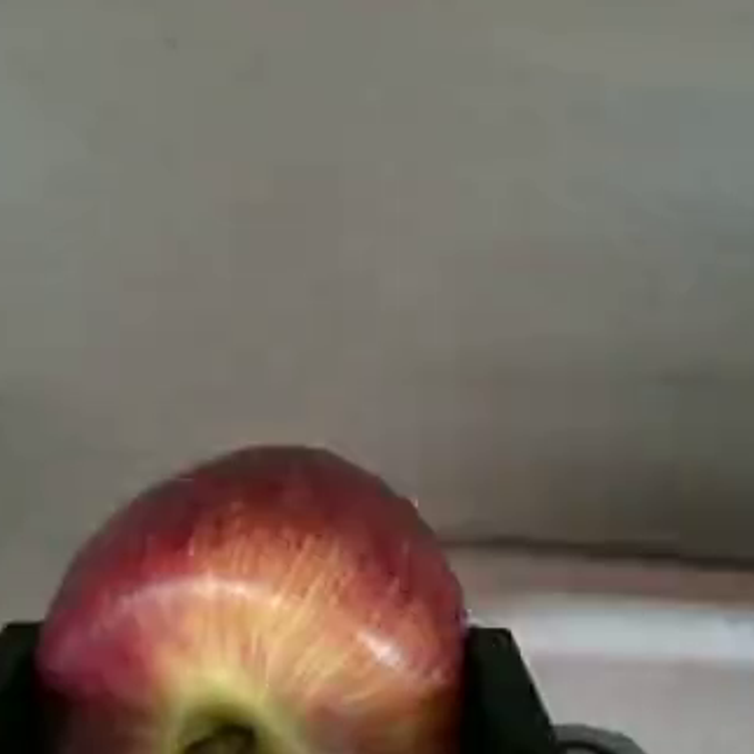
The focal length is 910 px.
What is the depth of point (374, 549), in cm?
13.5
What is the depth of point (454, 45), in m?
0.408
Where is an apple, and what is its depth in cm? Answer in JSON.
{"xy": [250, 645], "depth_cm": 12.6}
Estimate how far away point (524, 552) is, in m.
0.433
